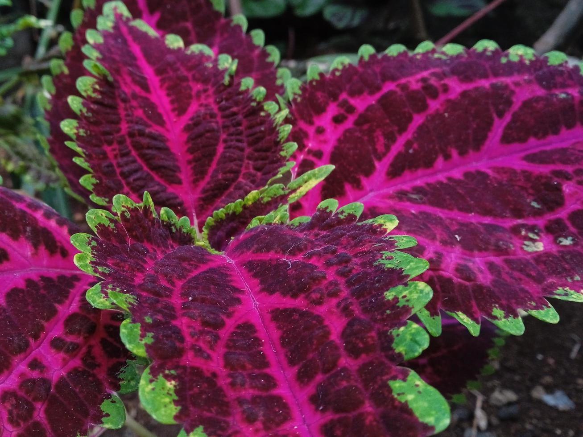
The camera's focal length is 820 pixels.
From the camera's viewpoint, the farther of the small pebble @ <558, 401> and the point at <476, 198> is the small pebble @ <558, 401>.
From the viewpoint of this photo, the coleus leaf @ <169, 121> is 251 millimeters away.
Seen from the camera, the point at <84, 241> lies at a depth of 203 millimeters.
